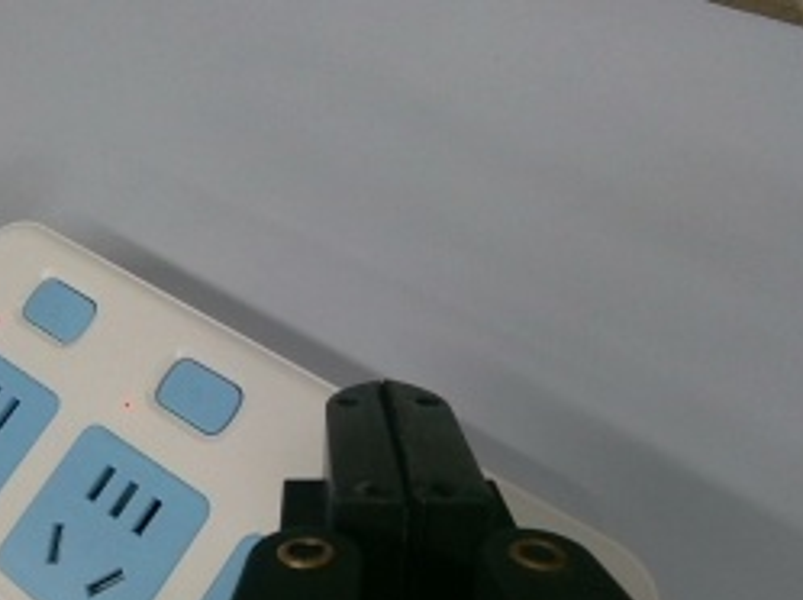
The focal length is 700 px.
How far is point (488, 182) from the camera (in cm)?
17.6
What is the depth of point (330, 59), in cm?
20.0
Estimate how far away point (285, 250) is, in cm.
18.2
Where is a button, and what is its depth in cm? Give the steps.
Position in the image: (198, 395)
Endpoints: (185, 421), (214, 371)
Size in pixels = √((214 − 185)² + (421 − 371)²) = 58 px
Physical size ≈ 1.2 cm
Distance = focal length × physical size ÷ size in pixels = 700 × 1.2 ÷ 58 = 14.5 cm
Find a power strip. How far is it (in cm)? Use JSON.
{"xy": [79, 430], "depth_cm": 14.4}
